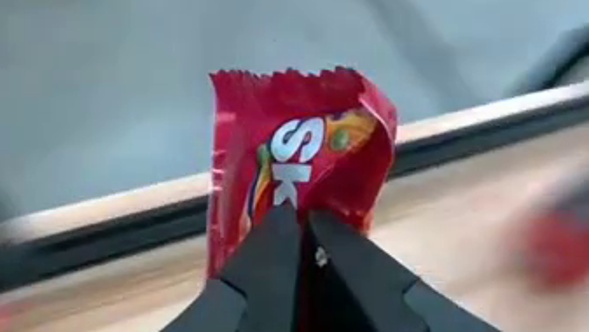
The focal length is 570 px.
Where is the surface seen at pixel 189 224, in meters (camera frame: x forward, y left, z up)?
(0.368, 0.069, -0.038)

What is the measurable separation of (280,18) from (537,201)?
1.455m

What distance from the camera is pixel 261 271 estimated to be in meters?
0.077

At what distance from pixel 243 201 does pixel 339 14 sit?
1878 millimetres

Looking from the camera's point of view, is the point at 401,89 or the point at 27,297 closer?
the point at 27,297

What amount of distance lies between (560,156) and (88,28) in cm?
137.6

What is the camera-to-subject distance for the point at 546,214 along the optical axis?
1.404ft

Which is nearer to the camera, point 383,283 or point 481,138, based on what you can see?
point 383,283

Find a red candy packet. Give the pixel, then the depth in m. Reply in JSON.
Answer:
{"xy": [299, 151], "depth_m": 0.111}

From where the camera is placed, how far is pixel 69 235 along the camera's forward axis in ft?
1.101

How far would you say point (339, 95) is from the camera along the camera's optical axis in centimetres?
11.5

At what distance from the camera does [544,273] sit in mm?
423

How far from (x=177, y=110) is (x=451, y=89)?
901 millimetres

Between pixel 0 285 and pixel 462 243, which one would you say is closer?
pixel 0 285

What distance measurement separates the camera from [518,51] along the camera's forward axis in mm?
2066

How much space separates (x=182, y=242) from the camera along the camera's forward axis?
36.8 cm

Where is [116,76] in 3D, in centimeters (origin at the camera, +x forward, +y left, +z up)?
(149.3, 48.5, 24.4)

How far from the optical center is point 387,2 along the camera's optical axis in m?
2.017
